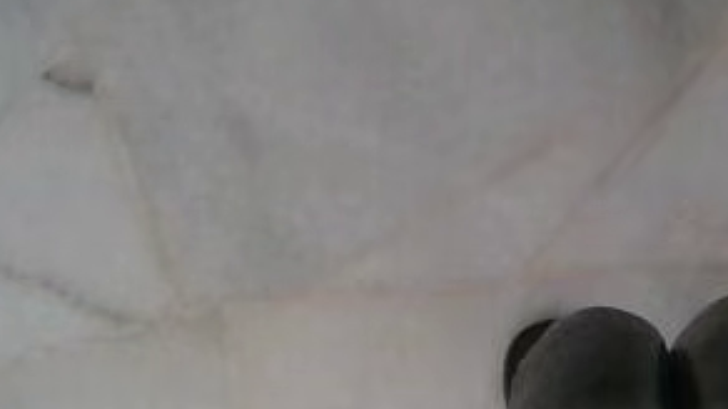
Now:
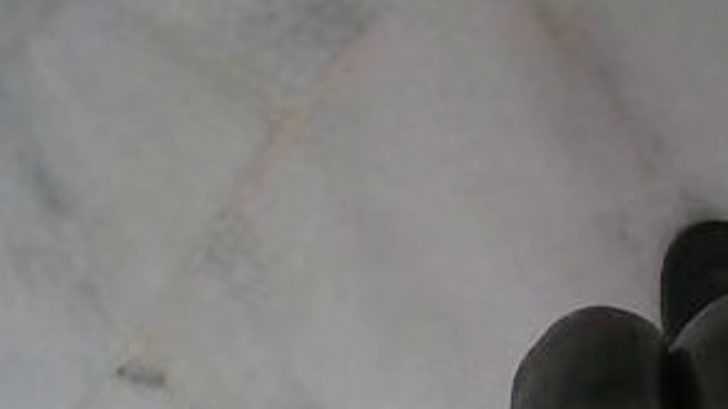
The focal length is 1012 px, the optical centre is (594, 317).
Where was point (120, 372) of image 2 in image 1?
[47, 77]
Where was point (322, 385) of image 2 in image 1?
[255, 100]
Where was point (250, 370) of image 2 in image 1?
[182, 80]
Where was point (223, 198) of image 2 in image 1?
out of view
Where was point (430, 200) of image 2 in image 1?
out of view
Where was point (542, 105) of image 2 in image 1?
out of view
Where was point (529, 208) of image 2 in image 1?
out of view
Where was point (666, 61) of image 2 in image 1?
out of view
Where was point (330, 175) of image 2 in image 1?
out of view
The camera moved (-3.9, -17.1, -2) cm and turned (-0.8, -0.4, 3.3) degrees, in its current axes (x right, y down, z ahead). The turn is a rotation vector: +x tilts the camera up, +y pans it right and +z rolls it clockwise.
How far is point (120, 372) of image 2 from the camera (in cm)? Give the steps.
Match in image 1: (47, 77)
Lens distortion: small
With the camera's turn undone = (47, 77) rotated by (0.8, 0.4, -3.3) degrees = (41, 95)
Shift in y = 95 - 372 = -277 px
Pixels from centre = 95 - 317 = -222 px
Depth = (focal length * move down - pixels from centre * move ahead) / shift = (1012 * (-17.1) - (-222) * (-2)) / (-277) = (-17305.2 - 444) / (-277) = -17749.2 / (-277) = 64.1 cm
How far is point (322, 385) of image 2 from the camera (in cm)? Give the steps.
Match in image 1: (255, 100)
Lens distortion: small
With the camera's turn undone = (255, 100) rotated by (0.8, 0.4, -3.3) degrees = (250, 105)
Shift in y = 105 - 385 = -280 px
Pixels from centre = 105 - 317 = -212 px
Depth = (focal length * move down - pixels from centre * move ahead) / shift = (1012 * (-17.1) - (-212) * (-2)) / (-280) = (-17305.2 - 424) / (-280) = -17729.2 / (-280) = 63.3 cm
